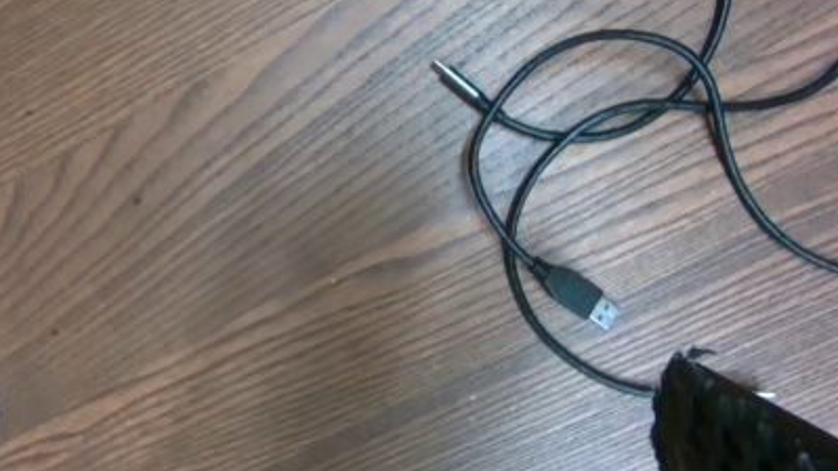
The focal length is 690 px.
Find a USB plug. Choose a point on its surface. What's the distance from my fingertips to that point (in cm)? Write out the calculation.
Where the fingertips would meet: at (327, 390), depth ≈ 9.5 cm
USB plug: at (572, 291), depth ≈ 32.0 cm
Ahead = object depth - fingertip depth = 32.0 - 9.5 = 22.5 cm
Right of the fingertips ≈ 11.3 cm
Down from the fingertips ≈ 3.3 cm
Total distance = sqrt(ahead^2 + right^2 + down^2) = sqrt(22.5^2 + 11.3^2 + 3.3^2) = 25.4 cm
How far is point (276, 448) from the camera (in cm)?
34.6
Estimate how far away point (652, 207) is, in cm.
32.4
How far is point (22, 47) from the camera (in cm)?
37.3
